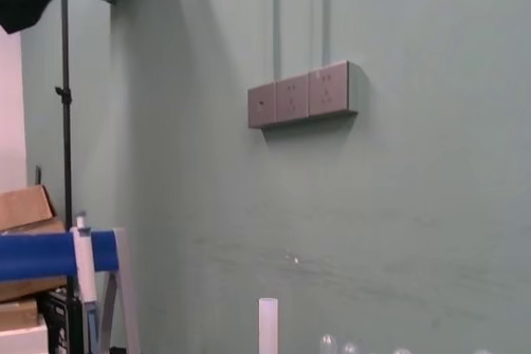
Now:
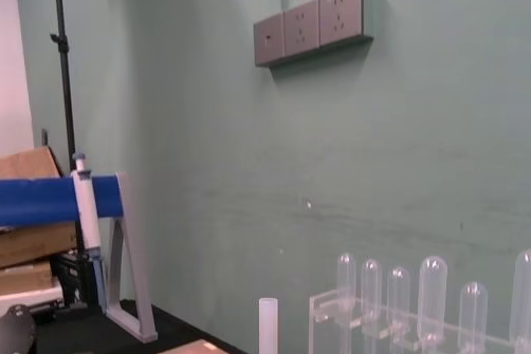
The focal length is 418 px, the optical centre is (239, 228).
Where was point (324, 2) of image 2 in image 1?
[313, 78]
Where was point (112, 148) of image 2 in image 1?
[106, 191]
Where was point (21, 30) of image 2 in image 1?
[23, 71]
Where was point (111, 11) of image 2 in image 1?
[113, 63]
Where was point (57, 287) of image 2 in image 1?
[42, 326]
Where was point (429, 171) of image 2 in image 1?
[408, 238]
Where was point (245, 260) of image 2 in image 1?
[233, 310]
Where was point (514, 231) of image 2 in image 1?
[485, 299]
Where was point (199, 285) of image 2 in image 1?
[186, 332]
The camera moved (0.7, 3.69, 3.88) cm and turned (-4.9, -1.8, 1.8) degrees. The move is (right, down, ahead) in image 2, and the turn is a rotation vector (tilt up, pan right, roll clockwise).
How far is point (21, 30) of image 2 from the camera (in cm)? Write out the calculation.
In image 1: (23, 71)
Lens distortion: small
Without the rotation = (23, 71) rotated by (4.9, 1.8, -1.8) degrees = (27, 39)
Parallax in y = 39 - 30 = 9 px, too small to triangulate
Depth ~ 228.4 cm
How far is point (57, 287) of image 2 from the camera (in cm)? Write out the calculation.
In image 1: (42, 326)
Lens distortion: small
Without the rotation = (42, 326) rotated by (4.9, 1.8, -1.8) degrees = (63, 294)
Parallax in y = 294 - 287 = 7 px, too small to triangulate
Depth ~ 167.7 cm
